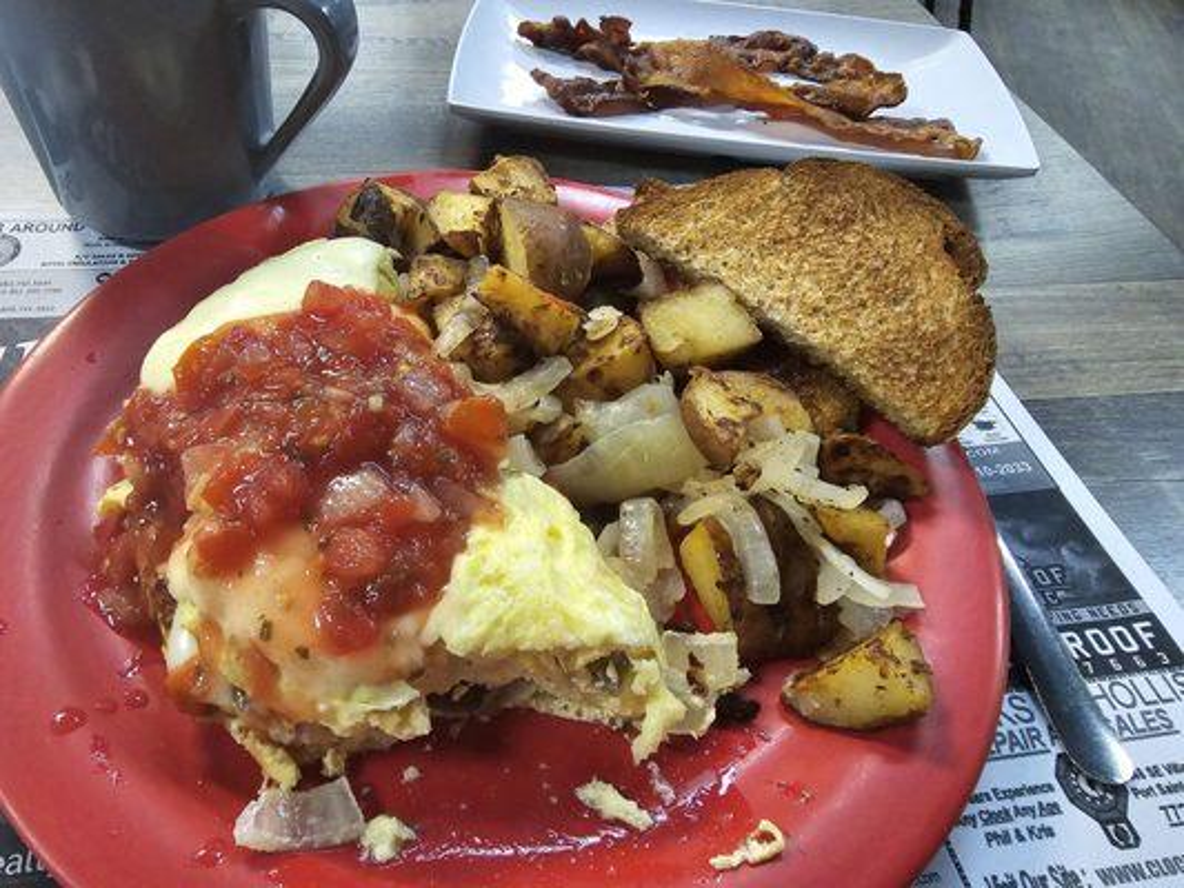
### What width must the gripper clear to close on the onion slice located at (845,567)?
1.4 cm

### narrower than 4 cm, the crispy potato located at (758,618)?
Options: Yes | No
Yes

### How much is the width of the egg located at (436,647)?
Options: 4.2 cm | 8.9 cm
8.9 cm

